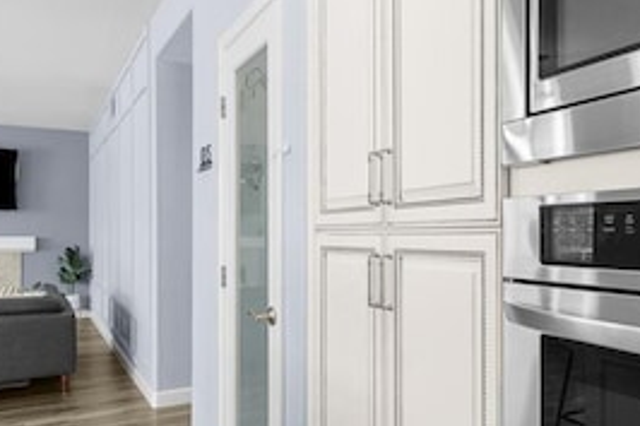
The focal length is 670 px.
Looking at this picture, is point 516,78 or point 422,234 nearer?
point 516,78

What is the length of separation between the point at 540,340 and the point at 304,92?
50.1 inches

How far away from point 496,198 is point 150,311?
4200 mm

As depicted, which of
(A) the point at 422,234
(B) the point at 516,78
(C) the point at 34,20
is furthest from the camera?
(C) the point at 34,20

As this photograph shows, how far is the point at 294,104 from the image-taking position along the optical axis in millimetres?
2173

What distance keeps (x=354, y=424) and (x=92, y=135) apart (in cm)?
870

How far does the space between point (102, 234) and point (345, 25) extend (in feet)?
24.0

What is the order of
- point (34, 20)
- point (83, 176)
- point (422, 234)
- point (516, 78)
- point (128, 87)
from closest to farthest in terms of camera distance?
point (516, 78)
point (422, 234)
point (34, 20)
point (128, 87)
point (83, 176)

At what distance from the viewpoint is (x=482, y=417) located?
121cm

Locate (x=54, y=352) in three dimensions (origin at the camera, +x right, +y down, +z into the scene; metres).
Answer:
(-1.92, 1.05, 5.31)

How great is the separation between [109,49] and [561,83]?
213 inches

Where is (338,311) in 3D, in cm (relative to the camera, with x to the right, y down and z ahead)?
(6, 27, 181)

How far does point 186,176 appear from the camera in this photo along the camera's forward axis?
4877mm

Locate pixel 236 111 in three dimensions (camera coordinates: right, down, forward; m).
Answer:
(-0.31, -0.41, 2.82)

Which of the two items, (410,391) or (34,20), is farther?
(34,20)

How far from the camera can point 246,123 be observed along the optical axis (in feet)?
9.06

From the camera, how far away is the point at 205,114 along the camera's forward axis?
3.43 meters

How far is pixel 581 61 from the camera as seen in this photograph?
3.18 ft

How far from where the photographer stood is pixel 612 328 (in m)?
0.88

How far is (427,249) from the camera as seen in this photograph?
4.57 feet

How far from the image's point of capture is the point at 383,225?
1584mm

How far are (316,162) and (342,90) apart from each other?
25 cm

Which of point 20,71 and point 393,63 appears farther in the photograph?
point 20,71
